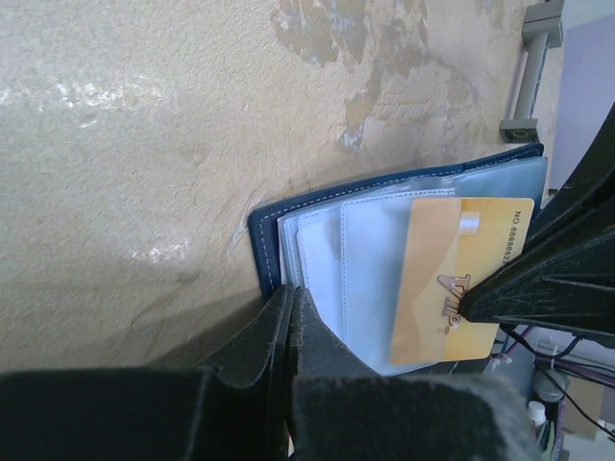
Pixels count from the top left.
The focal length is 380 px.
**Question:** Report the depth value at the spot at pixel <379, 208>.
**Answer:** Maybe 15.2 cm.

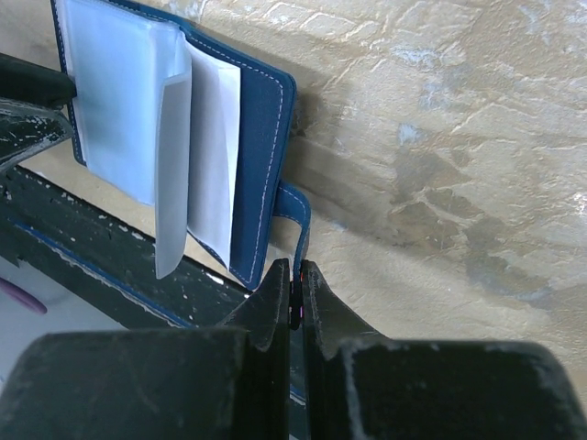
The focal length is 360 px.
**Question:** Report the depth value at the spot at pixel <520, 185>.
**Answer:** Maybe 12.7 cm.

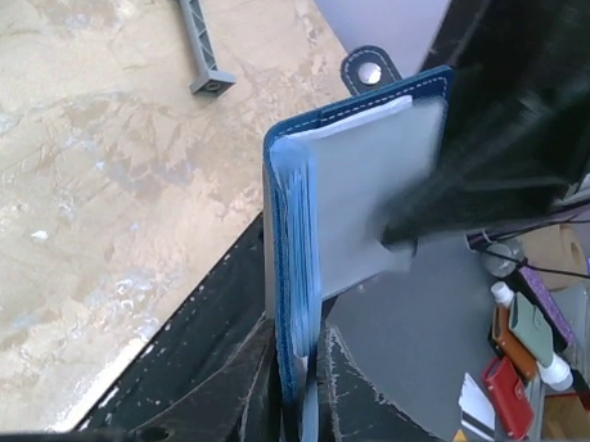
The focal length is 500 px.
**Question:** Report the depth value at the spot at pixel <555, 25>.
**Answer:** Maybe 18.2 cm.

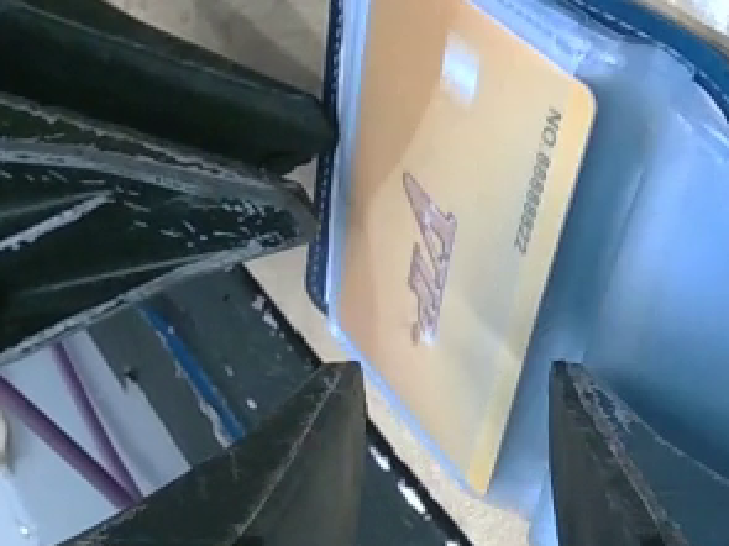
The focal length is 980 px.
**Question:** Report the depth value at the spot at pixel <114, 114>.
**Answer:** Maybe 18.2 cm.

